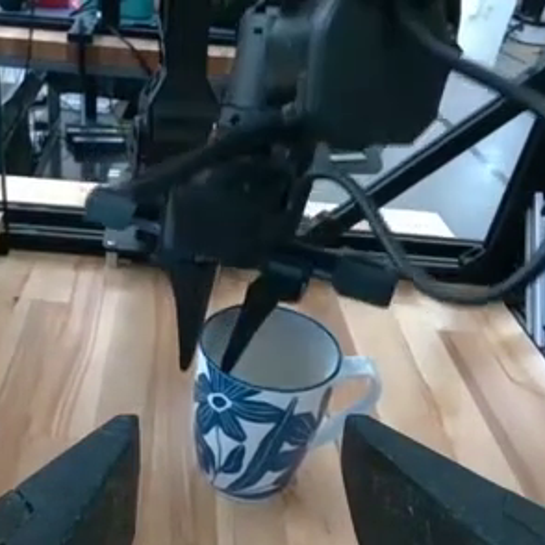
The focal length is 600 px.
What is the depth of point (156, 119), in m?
0.53
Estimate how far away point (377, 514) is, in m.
0.09
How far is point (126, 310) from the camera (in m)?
0.56
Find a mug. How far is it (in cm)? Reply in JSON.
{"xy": [264, 418], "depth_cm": 33.8}
